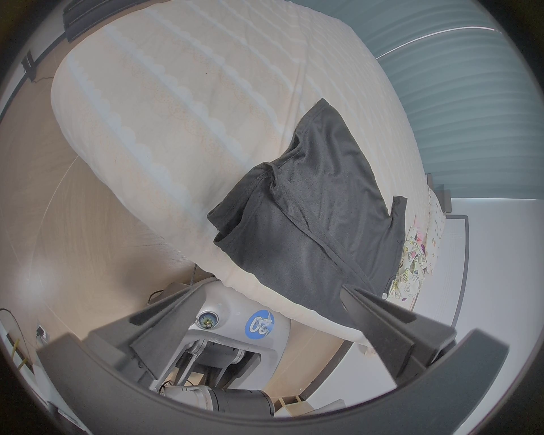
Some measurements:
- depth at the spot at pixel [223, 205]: 5.7 in.
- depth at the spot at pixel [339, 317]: 10.2 in.
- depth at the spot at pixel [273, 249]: 7.0 in.
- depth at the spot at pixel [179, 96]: 4.6 in.
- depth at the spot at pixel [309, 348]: 32.8 in.
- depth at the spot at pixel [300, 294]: 8.1 in.
